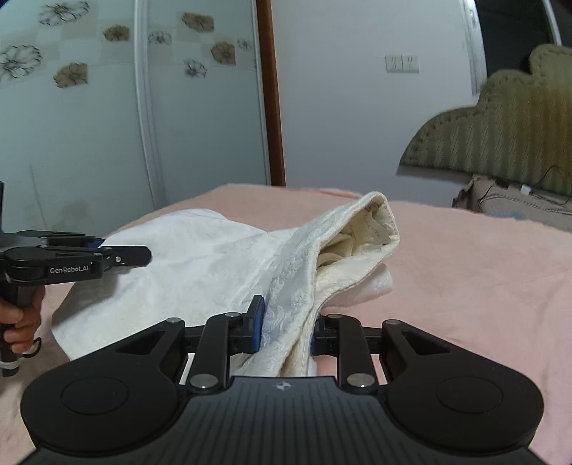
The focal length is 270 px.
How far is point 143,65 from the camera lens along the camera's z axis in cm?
76.6

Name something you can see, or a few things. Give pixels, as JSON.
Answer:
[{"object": "pants", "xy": [293, 265]}]

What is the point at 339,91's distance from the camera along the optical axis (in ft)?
4.161

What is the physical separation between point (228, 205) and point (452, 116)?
1.114 m

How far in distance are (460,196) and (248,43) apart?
1.387 metres

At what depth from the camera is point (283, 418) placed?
0.153ft

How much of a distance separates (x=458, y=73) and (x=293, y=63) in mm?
923

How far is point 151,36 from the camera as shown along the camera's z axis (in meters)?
0.743

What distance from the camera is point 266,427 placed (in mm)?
44

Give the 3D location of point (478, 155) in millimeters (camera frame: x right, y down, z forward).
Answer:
(921, -406, 970)

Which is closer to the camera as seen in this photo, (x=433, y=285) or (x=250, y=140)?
(x=433, y=285)

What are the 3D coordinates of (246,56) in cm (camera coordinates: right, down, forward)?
(-21.1, -103.8, 123.1)

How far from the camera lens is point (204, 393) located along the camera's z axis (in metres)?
0.053

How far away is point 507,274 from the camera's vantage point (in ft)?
1.014

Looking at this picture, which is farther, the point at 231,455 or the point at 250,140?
the point at 250,140

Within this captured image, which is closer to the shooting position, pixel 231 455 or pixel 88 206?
pixel 231 455

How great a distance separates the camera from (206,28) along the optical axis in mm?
957

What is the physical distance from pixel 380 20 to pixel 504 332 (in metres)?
1.477
